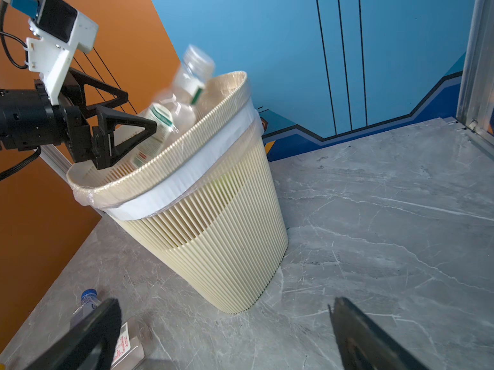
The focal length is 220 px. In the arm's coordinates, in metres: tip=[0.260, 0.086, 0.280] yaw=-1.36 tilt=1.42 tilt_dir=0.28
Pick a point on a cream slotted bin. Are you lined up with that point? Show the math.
Cream slotted bin: at (218, 237)
Going straight down, the gripper lands: below the image
Offset right in the image ≈ -0.051 m
Offset up in the image ≈ 0.135 m
Image right, in the arm's axes = (cos(yaw), sin(yaw)) = (cos(-1.36), sin(-1.36)) = (0.209, -0.978)
Image up, in the arm's axes = (-sin(yaw), cos(yaw)) = (0.978, 0.209)
Move = offset right * image right + offset up * image up = -0.051 * (0.209, -0.978) + 0.135 * (0.978, 0.209) = (0.121, 0.078) m
Target = tip + move = (0.260, 0.086) + (0.121, 0.078) = (0.381, 0.164) m
Length of the move = sqrt(0.121^2 + 0.078^2) = 0.144 m
Lined up (within 0.02 m)? 0.144 >= 0.02, so no
